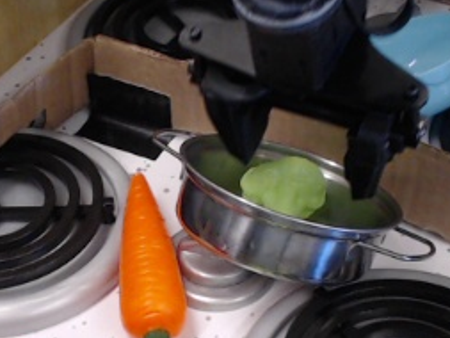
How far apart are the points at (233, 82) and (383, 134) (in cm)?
6.8
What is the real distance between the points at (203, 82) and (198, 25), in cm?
2.3
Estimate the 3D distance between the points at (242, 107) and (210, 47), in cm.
3.5
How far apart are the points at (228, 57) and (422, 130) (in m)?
0.08
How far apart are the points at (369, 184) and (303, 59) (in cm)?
7.1
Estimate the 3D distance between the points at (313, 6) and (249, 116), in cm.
9.9
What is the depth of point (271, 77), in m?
0.42
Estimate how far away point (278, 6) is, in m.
0.38
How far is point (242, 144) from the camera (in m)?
0.47
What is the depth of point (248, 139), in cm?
47.6
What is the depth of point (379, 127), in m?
0.42
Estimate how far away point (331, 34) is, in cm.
39.9
